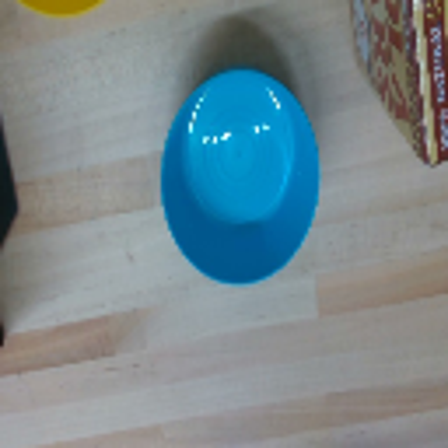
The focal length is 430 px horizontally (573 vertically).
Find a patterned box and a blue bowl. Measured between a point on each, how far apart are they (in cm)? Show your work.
Patterned box: pixel (407, 71), depth ≈ 23.0 cm
Blue bowl: pixel (243, 176), depth ≈ 36.3 cm
Gap across the image ≈ 8.6 cm
Depth gap = 36.3 - 23.0 = 13.3 cm
Straight-line distance = √(gap across the image² + depth gap²) = √(8.6² + 13.3²) = 15.8 cm
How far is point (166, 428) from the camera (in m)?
0.465
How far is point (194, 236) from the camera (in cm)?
35.6
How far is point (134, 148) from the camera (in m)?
0.356
